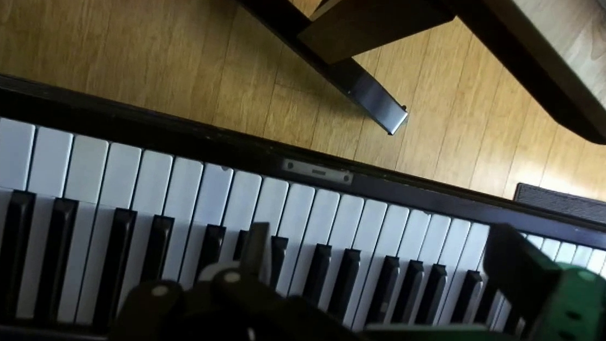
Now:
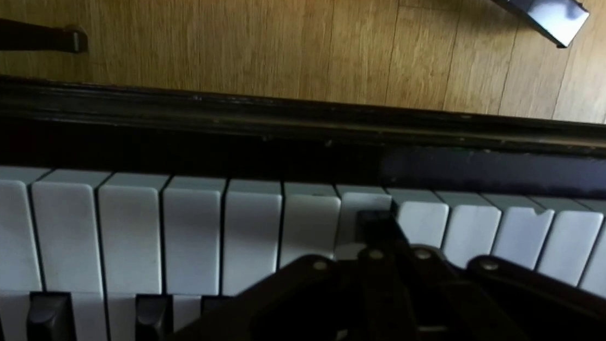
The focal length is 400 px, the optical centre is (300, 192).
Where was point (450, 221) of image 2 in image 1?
[174, 166]
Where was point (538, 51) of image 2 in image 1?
[379, 136]
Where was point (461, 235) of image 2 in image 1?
[180, 176]
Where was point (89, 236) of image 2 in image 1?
out of view
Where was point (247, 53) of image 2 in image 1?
[141, 97]
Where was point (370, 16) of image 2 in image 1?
[251, 87]
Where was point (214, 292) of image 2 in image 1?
[20, 187]
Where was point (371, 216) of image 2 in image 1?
moved
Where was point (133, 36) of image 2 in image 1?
[36, 64]
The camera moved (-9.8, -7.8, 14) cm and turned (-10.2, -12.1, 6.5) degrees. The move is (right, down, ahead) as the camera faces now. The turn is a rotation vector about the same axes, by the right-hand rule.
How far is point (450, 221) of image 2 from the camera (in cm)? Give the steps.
Match in image 1: (174, 166)
Lens distortion: small
With the camera's turn undone = (174, 166) rotated by (10.2, 12.1, -6.5) degrees = (254, 105)
Shift in x = 254 - 450 = -196 px
Pixels from centre = 254 - 300 = -46 px
Depth = (focal length * move right - pixels from centre * move ahead) / shift = (400 * (-9.8) - (-46) * 14) / (-196) = (-3920 - (-644)) / (-196) = -3276 / (-196) = 16.7 cm
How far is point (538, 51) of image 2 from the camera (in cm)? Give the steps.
Match in image 1: (379, 136)
Lens distortion: small
With the camera's turn undone = (379, 136) rotated by (10.2, 12.1, -6.5) degrees = (466, 39)
Shift in x = 466 - 538 = -72 px
Pixels from centre = 466 - 300 = 166 px
Depth = (focal length * move right - pixels from centre * move ahead) / shift = (400 * (-9.8) - 166 * 14) / (-72) = (-3920 - 2324) / (-72) = -6244 / (-72) = 86.7 cm
